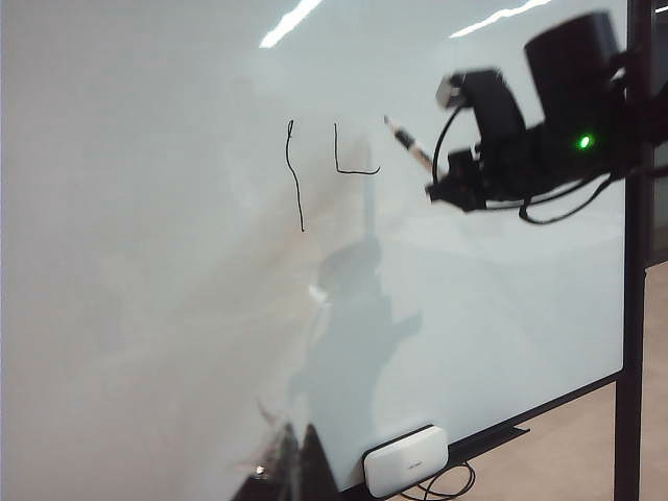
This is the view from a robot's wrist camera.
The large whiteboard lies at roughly 51.1 centimetres from the camera.
